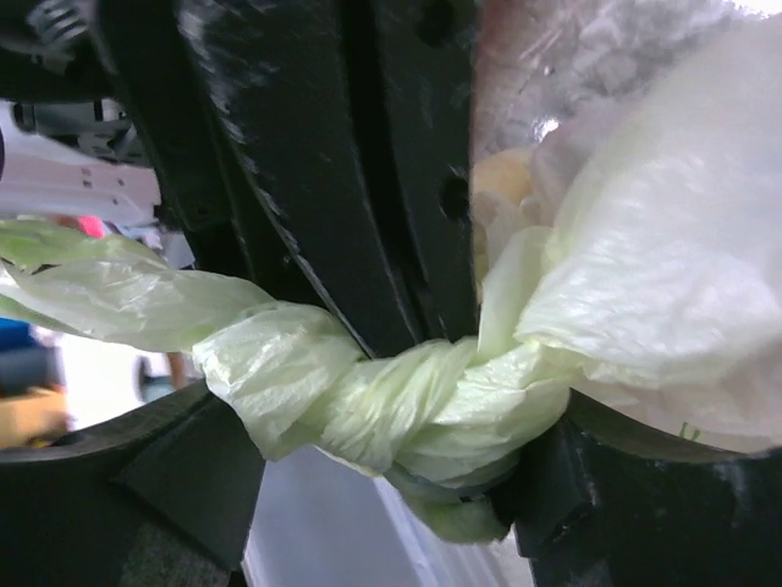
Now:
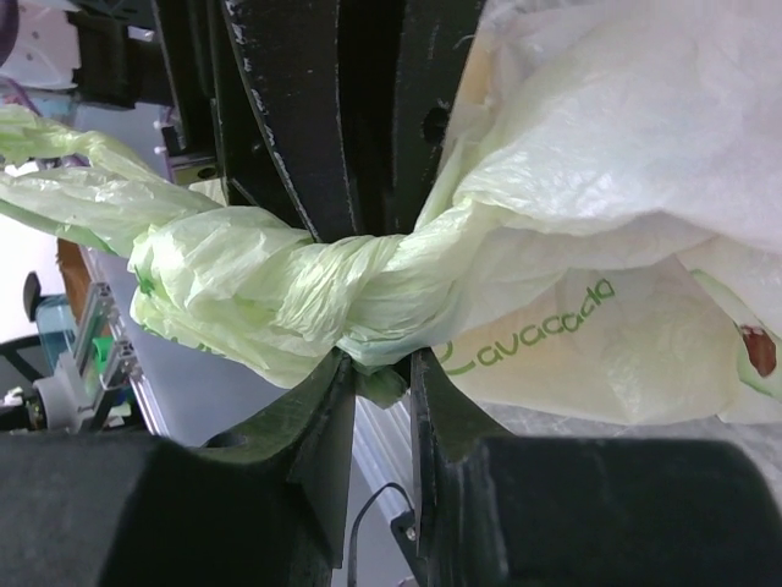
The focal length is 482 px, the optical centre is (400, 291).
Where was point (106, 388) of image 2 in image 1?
hidden
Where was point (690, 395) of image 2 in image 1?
out of view
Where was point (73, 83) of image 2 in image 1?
[155, 217]
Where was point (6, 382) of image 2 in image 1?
hidden
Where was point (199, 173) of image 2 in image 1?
moved
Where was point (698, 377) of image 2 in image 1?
out of view
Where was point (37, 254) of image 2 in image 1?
hidden
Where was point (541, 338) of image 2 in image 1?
hidden
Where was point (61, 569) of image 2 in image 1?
on the gripper
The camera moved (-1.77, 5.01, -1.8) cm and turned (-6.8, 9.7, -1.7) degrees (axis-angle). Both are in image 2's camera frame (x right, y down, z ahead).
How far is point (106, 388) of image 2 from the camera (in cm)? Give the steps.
In image 1: hidden, so can't triangulate
Depth by eye ≈ 86.9 cm
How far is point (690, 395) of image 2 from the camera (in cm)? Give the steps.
In image 1: out of view, so can't triangulate
Depth by eye ≈ 18.1 cm
